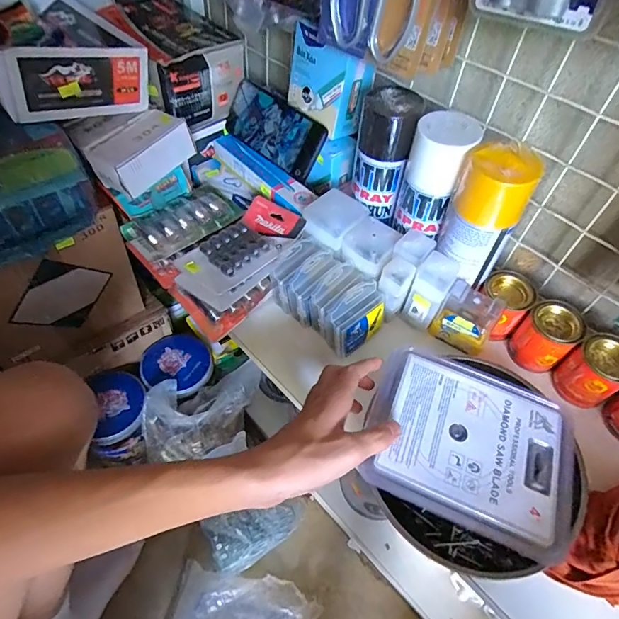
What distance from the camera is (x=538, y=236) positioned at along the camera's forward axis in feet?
1.63

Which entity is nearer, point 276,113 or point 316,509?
point 276,113

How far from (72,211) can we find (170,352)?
0.29 m

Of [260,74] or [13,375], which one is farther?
[260,74]

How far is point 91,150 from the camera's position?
19.98 inches

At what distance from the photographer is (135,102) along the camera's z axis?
0.52m

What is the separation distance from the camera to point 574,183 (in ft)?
1.44

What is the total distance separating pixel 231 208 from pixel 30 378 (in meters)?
0.31

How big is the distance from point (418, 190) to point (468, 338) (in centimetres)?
17.4

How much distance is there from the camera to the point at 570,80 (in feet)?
1.31

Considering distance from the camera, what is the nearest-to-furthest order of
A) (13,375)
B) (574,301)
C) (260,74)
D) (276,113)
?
(13,375), (574,301), (276,113), (260,74)

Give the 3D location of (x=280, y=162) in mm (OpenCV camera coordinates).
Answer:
(-39, -202, 577)

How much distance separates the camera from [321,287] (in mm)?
467

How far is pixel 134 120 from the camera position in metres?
0.53

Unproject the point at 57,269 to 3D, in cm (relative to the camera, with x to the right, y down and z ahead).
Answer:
(-32.0, -5.1, 53.4)

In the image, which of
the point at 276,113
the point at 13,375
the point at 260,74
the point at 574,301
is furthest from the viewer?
the point at 260,74

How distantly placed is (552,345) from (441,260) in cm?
14.8

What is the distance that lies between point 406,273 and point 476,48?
0.24 metres

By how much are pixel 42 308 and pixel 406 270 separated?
46.9 centimetres

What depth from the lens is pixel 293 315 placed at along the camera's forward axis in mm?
507

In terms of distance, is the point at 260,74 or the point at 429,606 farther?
the point at 260,74

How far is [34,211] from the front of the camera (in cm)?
46.3

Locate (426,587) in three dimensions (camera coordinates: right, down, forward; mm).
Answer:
(168, 399, 603)
